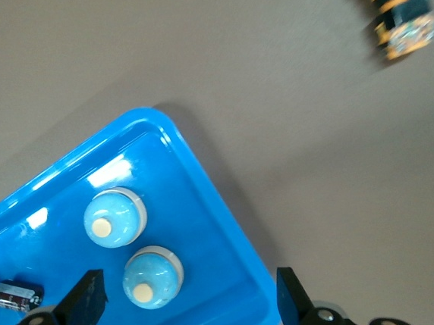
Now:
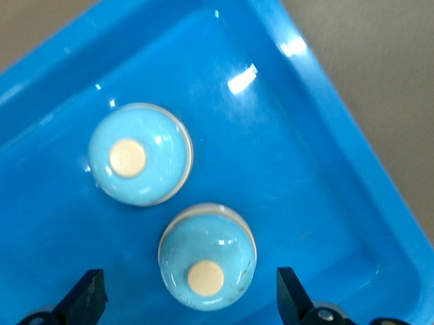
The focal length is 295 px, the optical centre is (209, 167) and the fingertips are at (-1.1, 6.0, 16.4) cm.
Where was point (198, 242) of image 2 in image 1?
[142, 272]
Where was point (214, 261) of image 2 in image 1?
[149, 283]
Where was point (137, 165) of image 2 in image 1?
[106, 231]
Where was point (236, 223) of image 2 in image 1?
[167, 260]
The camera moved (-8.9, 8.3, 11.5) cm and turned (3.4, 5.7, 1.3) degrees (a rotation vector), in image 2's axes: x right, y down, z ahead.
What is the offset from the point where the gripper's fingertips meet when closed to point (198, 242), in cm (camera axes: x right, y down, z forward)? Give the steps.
In image 1: (142, 272)
Lens distortion: small
Without the rotation = (142, 272) rotated by (-3.4, -5.7, -1.3) degrees = (111, 297)
Shift in x = 111 - 198 = -87 px
Pixels from centre = 111 - 209 = -98 px
Depth = (focal length * move right - pixels from centre * move ahead) / shift = (295 * (-8.9) - (-98) * 11.5) / (-87) = (-2625.5 - (-1127)) / (-87) = -1498.5 / (-87) = 17.2 cm
Right of the camera = (x - centre x) * depth / focal length = (198 - 209) * 17.2 / 295 = -0.6 cm
Down from the camera = (y - centre y) * depth / focal length = (242 - 167) * 17.2 / 295 = 4.4 cm
Offset = (right, down, depth) - fingertips = (-0.6, 4.4, 17.2) - (-1.1, 6.0, 16.4) = (0.5, -1.6, 0.8) cm
Between the fingers? maybe
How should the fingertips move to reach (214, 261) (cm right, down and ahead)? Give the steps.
In image 1: (149, 283)
Lens distortion: small
Without the rotation = (149, 283) rotated by (-3.4, -5.7, -1.3) degrees = (119, 309)
Shift in x = 119 - 214 = -95 px
Pixels from centre = 119 - 209 = -90 px
Depth = (focal length * move right - pixels from centre * move ahead) / shift = (295 * (-8.9) - (-90) * 11.5) / (-95) = (-2625.5 - (-1035)) / (-95) = -1590.5 / (-95) = 16.7 cm
Right of the camera = (x - centre x) * depth / focal length = (214 - 209) * 16.7 / 295 = 0.3 cm
Down from the camera = (y - centre y) * depth / focal length = (261 - 167) * 16.7 / 295 = 5.3 cm
Offset = (right, down, depth) - fingertips = (0.3, 5.3, 16.7) - (-1.1, 6.0, 16.4) = (1.4, -0.7, 0.3) cm
Between the fingers? yes
